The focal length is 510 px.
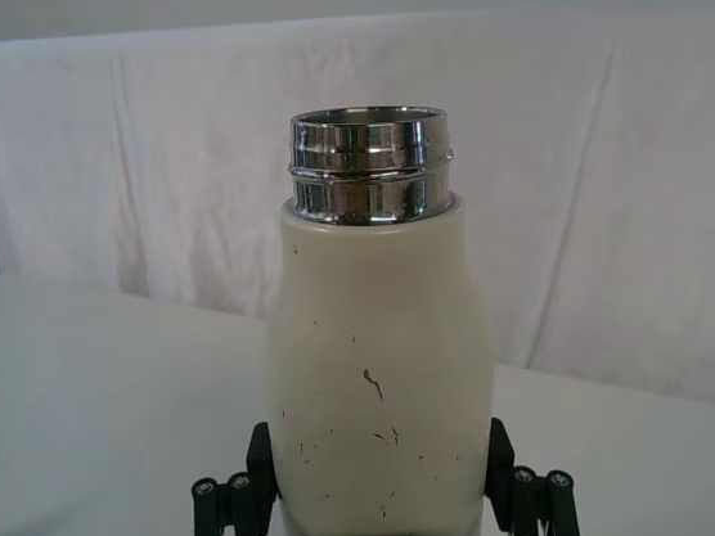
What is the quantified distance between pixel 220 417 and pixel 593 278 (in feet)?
1.154

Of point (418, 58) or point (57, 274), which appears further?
point (57, 274)

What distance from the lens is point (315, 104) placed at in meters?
0.523

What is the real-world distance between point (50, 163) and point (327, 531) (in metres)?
0.729

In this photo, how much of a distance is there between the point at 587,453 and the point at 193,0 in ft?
2.636

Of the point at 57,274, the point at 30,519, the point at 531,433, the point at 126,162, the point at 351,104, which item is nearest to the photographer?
the point at 30,519

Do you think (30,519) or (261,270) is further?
(261,270)

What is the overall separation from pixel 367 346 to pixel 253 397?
1.096ft

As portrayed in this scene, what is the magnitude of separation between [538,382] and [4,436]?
1.445 feet

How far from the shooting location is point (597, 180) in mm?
437

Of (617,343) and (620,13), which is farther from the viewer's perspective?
(617,343)

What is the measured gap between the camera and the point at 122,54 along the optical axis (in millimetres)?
598

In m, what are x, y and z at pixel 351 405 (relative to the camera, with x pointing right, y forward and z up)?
(-0.002, 0.130, -0.036)

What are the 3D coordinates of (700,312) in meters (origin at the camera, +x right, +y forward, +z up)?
(0.303, 0.442, -0.040)

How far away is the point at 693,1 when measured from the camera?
379 mm

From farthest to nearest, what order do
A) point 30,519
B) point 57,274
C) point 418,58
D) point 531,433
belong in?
point 57,274
point 418,58
point 531,433
point 30,519

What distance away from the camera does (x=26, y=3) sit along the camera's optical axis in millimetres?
912

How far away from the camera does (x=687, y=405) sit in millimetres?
407

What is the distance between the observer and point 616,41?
399 mm

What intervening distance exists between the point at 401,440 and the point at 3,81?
2.589 feet

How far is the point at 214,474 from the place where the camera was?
34.9cm

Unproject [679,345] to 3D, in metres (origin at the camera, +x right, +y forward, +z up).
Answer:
(0.295, 0.457, -0.071)

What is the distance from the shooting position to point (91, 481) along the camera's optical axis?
0.345 meters
